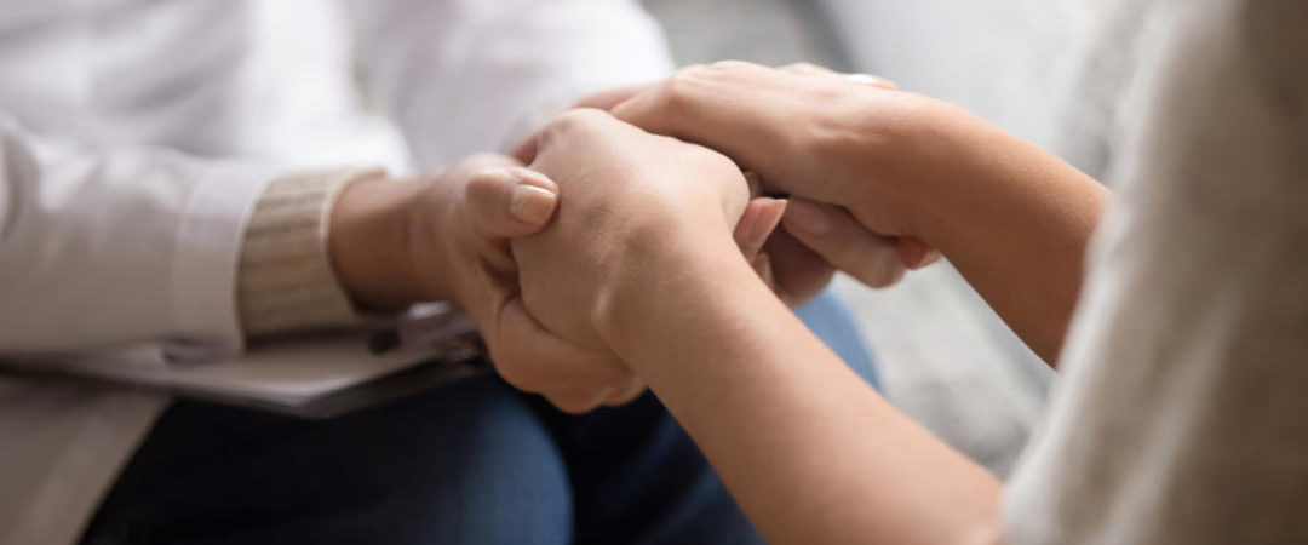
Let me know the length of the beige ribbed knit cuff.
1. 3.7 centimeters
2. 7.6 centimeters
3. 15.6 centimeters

2. 7.6 centimeters

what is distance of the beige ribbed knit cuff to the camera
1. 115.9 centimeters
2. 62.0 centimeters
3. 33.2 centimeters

2. 62.0 centimeters

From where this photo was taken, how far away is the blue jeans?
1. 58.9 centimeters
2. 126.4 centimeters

1. 58.9 centimeters

